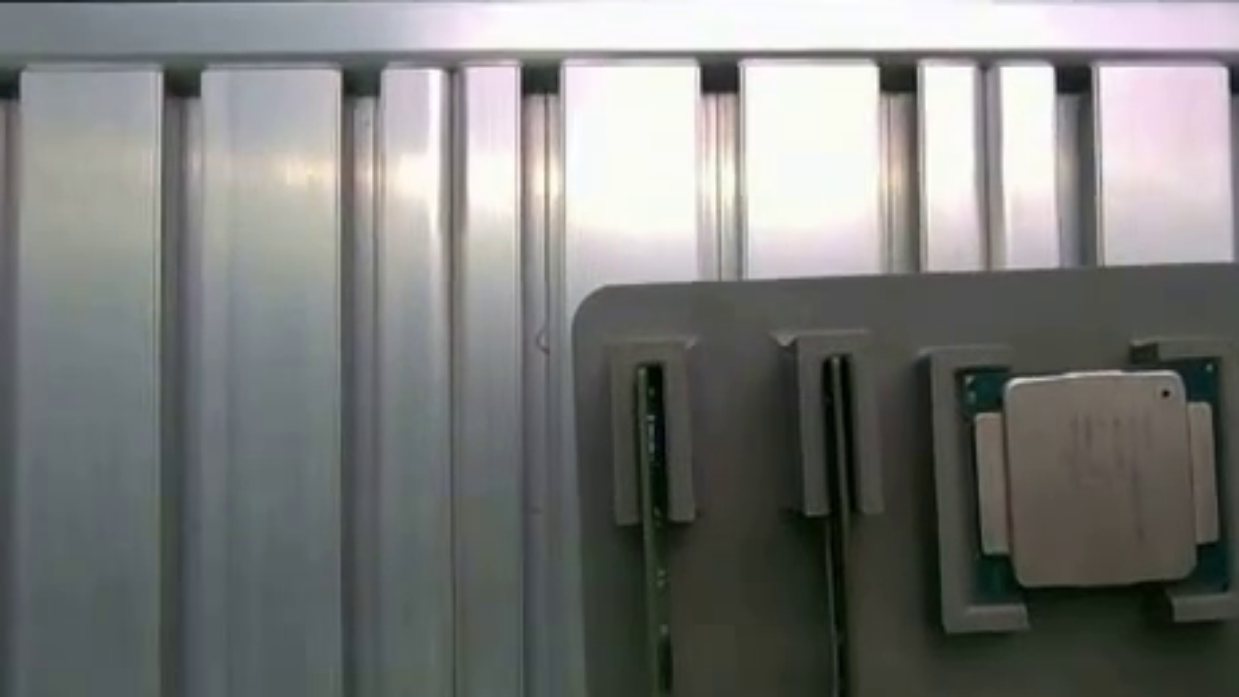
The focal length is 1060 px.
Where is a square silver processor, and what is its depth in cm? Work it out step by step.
Position in the image: (1095, 462)
Edges: (979, 484), (1212, 474)
Size in the image = √((1212 - 979)² + (484 - 474)²) = 233 px
True size ≈ 4.8 cm
Depth = focal length · true size / size in the image = 1060 · 4.8 / 233 = 21.8 cm
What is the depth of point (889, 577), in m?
0.22
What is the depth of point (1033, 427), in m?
0.21
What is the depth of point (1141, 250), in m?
0.23
